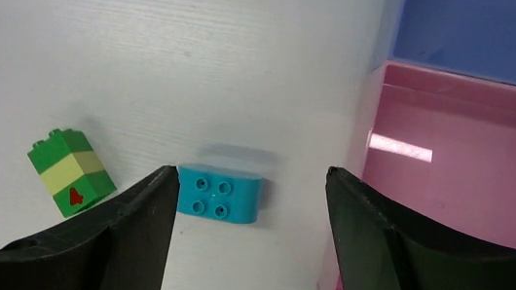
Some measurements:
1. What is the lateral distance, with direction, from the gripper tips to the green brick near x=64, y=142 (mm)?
Left: 139 mm
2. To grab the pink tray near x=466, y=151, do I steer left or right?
Right
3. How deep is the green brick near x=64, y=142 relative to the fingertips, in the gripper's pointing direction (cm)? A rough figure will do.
About 9 cm
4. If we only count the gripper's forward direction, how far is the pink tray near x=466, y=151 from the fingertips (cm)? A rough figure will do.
About 8 cm
